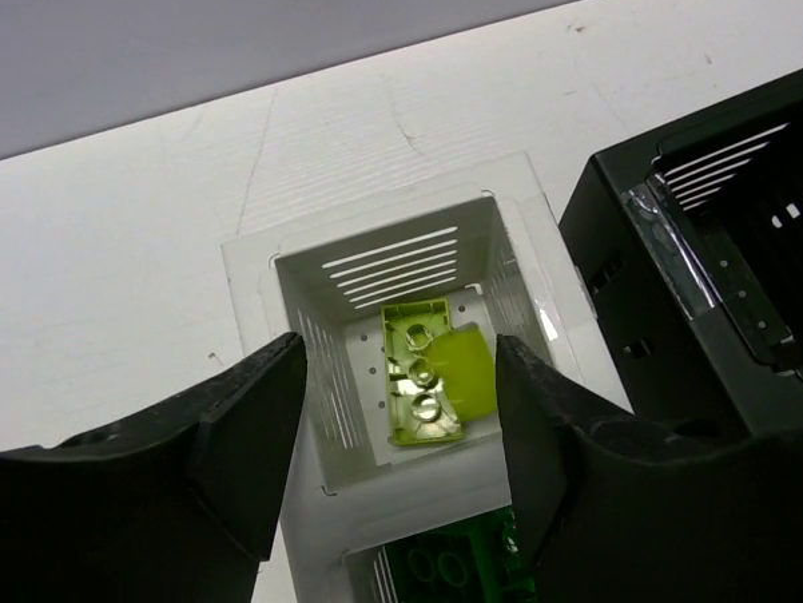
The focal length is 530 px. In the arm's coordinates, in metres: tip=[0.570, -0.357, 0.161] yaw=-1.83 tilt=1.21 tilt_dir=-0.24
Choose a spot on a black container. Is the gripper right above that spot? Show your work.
Black container: at (728, 302)
Spot straight below the gripper: (417, 392)
Offset right in the picture ≈ 0.098 m
Offset up in the picture ≈ 0.014 m
Picture right, in the arm's axes = (cos(yaw), sin(yaw)) = (cos(-1.83), sin(-1.83)) = (-0.256, -0.967)
Picture up, in the arm's axes = (-sin(yaw), cos(yaw)) = (0.967, -0.256)
Move = offset right × picture right + offset up × picture up = 0.098 × (-0.256, -0.967) + 0.014 × (0.967, -0.256) = (-0.012, -0.098) m
Goal = tip + move = (0.570, -0.357) + (-0.012, -0.098) = (0.558, -0.455) m
Distance to move = √((-0.012)² + (-0.098)²) = 0.099 m
Lined up (within 0.02 m)? 0.099 ≥ 0.02, so no
